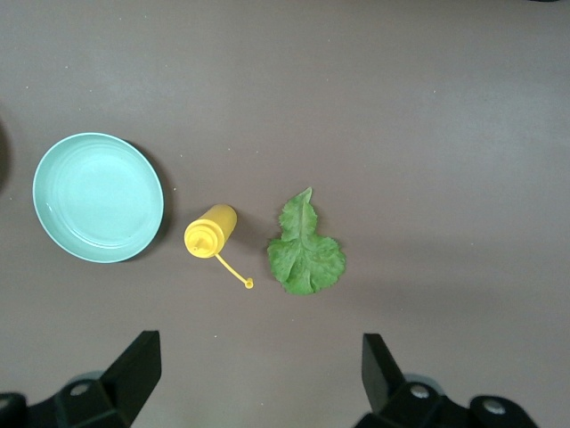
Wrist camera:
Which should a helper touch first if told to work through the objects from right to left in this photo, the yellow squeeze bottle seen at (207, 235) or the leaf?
the leaf
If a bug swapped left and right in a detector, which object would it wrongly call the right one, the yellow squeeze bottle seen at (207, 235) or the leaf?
the yellow squeeze bottle
